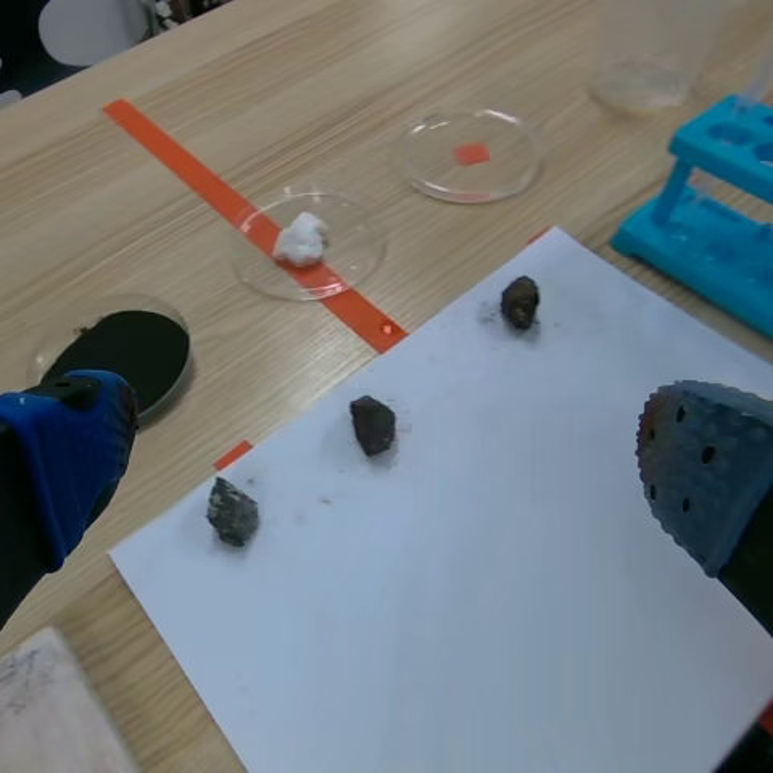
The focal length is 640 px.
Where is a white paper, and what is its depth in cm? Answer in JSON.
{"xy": [464, 603], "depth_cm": 25.5}
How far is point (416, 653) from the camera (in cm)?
24.6
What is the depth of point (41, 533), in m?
0.094
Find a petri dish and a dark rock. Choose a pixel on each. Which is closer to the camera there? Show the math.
Petri dish: pixel (467, 157), depth: about 41.2 cm
Dark rock: pixel (371, 417), depth: about 28.7 cm
Compare the depths: 28.7 < 41.2
Closer: dark rock
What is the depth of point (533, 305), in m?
0.318
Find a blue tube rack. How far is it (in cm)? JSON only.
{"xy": [765, 277], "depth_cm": 31.4}
